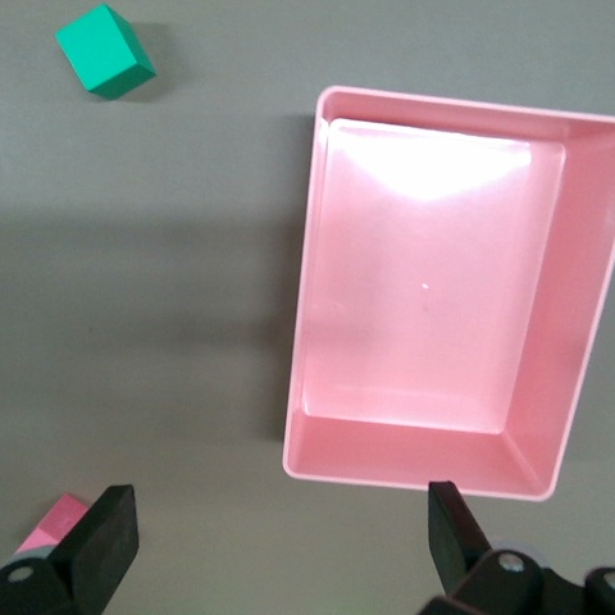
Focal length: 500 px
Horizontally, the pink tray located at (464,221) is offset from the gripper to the right.
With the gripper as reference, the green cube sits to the left.
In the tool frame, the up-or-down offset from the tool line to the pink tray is 108 mm up.
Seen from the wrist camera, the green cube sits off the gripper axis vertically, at 242 mm up.
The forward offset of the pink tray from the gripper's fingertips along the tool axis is 320 mm.
